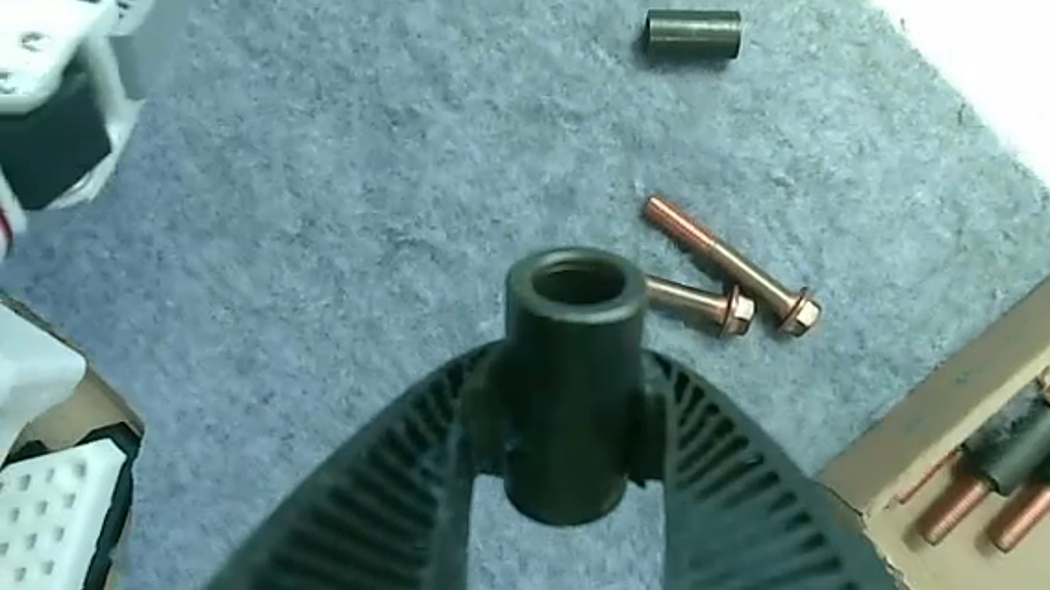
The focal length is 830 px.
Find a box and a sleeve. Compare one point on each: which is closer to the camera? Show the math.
Box: pixel (963, 407), depth ≈ 26.8 cm
Sleeve: pixel (575, 324), depth ≈ 9.8 cm
Depths: 9.8 < 26.8
Closer to the camera: sleeve
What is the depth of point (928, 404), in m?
0.292
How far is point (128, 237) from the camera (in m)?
0.297
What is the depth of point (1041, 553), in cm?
30.8
